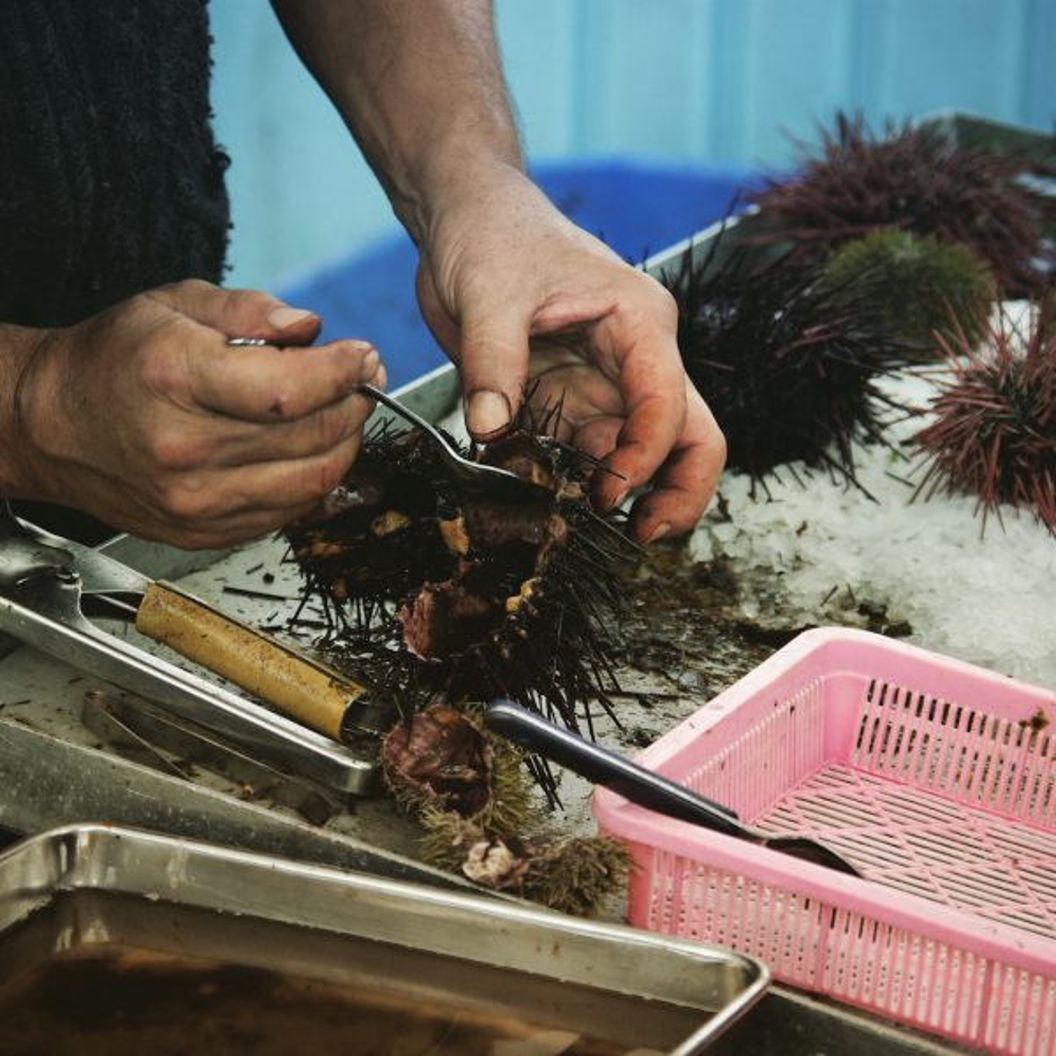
Compute the depth of the metal spoon located at (643,782) in camera coordinates.
86.4 cm
